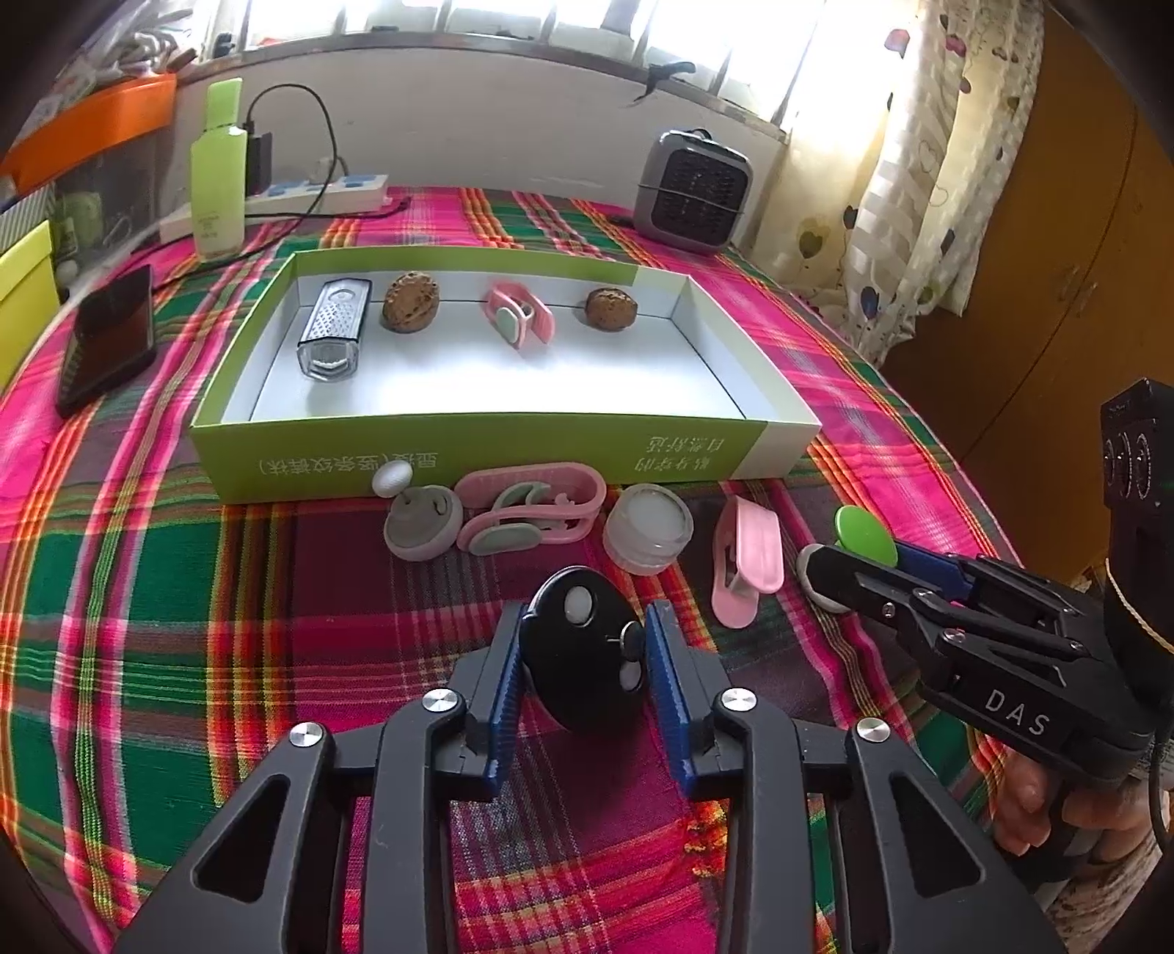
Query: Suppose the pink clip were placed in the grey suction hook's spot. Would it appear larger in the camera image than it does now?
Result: Yes.
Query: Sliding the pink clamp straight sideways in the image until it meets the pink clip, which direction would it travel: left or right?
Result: Left.
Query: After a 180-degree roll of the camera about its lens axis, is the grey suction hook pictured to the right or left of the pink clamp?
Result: Right.
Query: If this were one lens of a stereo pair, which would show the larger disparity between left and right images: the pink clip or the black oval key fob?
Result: The black oval key fob.
